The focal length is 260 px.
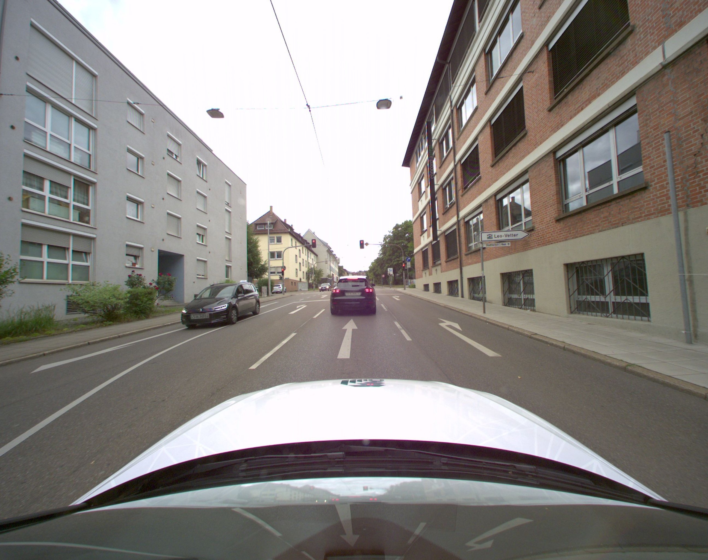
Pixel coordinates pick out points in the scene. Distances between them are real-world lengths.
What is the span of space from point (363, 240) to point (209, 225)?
52.4ft

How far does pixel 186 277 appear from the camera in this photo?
64.7 ft

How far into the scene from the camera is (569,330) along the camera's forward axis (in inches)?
263

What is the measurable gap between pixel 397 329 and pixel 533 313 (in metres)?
5.38

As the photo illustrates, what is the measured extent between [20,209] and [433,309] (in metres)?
17.3

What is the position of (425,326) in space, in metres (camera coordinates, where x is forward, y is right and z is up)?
(8.41, 2.13, -1.50)

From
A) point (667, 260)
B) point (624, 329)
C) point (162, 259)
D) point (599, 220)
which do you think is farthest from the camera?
point (162, 259)

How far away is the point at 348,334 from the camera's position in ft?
24.6

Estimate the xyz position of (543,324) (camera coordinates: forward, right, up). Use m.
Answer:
(7.66, 5.32, -1.31)

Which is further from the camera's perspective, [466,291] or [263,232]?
[263,232]

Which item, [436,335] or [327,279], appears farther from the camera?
[327,279]

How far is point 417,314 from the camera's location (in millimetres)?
11031

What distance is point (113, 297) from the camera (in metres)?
11.1

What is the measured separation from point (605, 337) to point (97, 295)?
16.9 meters

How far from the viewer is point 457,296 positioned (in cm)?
1800

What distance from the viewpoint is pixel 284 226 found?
5159cm

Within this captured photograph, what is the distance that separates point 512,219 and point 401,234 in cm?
4063

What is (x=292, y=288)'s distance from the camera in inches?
2028

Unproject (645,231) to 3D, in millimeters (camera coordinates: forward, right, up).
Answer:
(5996, 6494, 1040)

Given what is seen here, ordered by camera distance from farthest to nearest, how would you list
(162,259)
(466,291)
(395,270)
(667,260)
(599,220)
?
(395,270) > (162,259) > (466,291) > (599,220) > (667,260)

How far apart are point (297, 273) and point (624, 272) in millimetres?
53163

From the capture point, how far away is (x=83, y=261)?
1257 centimetres

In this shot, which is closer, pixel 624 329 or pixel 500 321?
pixel 624 329
